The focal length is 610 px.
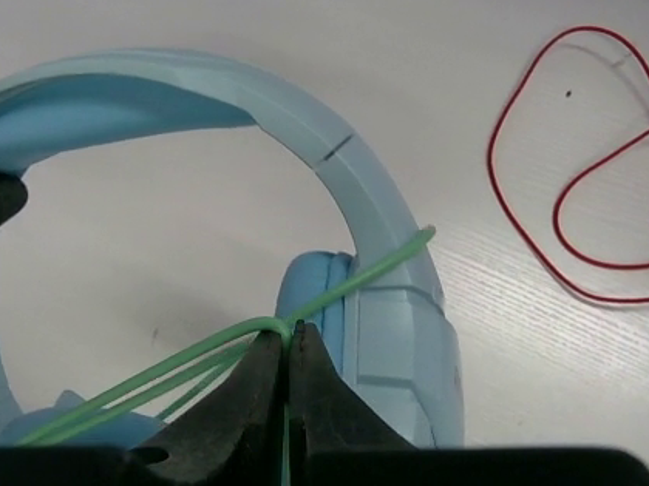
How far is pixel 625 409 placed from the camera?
1.259ft

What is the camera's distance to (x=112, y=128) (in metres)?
0.179

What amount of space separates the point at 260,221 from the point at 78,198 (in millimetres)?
140

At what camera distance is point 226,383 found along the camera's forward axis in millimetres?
103

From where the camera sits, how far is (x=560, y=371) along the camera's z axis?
1.290 feet

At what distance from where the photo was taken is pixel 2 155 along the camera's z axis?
18.8 centimetres

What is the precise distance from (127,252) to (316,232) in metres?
0.137

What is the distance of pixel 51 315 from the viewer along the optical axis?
431 millimetres

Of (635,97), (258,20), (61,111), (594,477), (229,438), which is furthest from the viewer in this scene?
(258,20)

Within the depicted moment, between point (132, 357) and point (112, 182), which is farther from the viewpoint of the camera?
point (112, 182)

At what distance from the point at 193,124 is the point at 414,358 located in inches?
3.59

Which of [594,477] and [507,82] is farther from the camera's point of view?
[507,82]

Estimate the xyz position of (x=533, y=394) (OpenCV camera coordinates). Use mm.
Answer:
(134, 97, 391)

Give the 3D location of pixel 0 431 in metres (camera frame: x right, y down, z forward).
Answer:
(-0.122, 0.071, 0.223)

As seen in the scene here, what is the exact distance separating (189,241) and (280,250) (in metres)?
0.066

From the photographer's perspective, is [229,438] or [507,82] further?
[507,82]

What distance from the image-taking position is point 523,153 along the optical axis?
431 mm

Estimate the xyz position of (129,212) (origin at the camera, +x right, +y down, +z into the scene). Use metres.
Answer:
(-0.143, -0.022, 0.445)

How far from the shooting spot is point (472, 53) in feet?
1.486

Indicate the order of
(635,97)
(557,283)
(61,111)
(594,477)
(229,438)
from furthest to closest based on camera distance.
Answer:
(635,97)
(557,283)
(61,111)
(229,438)
(594,477)

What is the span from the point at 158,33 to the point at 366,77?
16.9 centimetres

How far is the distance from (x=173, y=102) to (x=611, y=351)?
33.7 cm

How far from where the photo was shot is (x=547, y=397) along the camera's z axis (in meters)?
0.390
